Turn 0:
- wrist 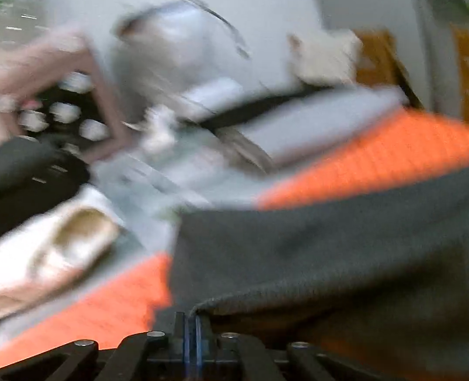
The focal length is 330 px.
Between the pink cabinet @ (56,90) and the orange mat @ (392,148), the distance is 27 inches.
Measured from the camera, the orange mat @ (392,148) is 17 inches away.
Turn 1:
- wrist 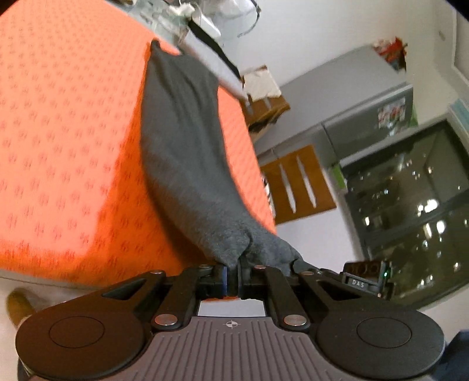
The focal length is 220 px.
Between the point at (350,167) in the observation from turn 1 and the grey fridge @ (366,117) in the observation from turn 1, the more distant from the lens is the point at (350,167) in the observation from turn 1.
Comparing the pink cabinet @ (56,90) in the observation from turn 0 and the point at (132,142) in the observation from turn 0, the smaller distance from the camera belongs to the pink cabinet @ (56,90) in the observation from turn 0.
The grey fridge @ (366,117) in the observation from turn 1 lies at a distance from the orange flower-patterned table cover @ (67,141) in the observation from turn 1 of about 60 inches.
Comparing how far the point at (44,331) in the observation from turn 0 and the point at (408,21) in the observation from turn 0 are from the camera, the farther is the point at (408,21) in the observation from turn 0.
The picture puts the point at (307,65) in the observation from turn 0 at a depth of 46 inches.
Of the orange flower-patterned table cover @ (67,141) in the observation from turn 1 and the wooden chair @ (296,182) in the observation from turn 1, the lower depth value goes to the orange flower-patterned table cover.
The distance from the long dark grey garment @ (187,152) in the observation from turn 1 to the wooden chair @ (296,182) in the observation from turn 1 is 38 inches.
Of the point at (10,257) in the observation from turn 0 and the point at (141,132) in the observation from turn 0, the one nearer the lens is the point at (10,257) in the observation from turn 0.
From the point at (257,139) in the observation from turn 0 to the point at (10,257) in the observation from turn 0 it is 14 inches.
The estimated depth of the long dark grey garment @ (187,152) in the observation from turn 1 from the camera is 12 inches.
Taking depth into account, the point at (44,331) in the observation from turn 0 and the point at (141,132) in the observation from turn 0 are 24 inches apart.
